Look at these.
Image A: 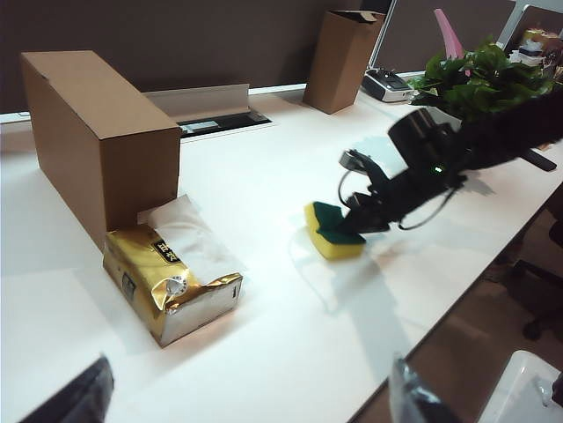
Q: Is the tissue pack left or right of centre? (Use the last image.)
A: left
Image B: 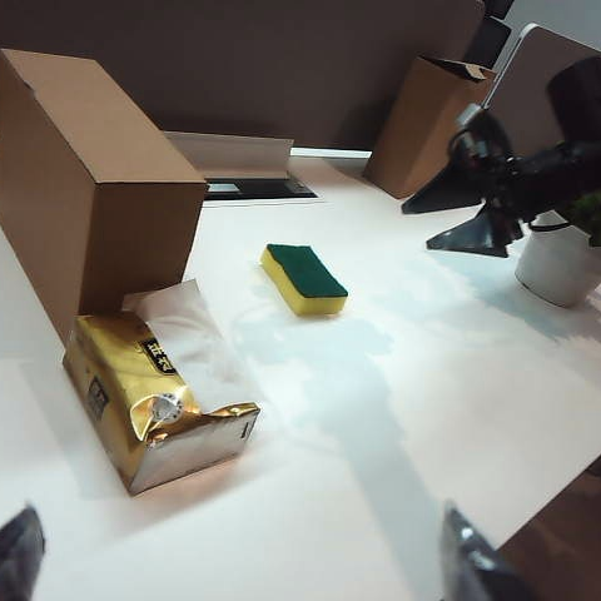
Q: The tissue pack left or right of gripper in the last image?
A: left
